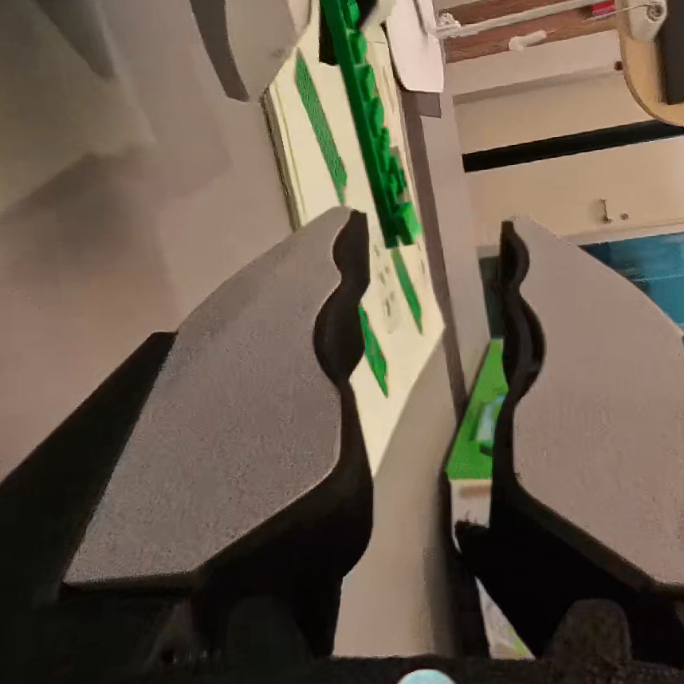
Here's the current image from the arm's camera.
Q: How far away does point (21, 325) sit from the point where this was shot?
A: 13.6 centimeters.
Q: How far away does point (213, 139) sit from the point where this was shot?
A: 20.0 centimeters.
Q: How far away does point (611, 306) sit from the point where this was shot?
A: 9.3 centimeters.
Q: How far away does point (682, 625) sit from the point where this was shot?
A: 5.9 centimeters.
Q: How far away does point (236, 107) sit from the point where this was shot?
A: 21.5 centimeters.
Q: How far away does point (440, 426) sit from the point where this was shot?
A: 41.8 centimeters.
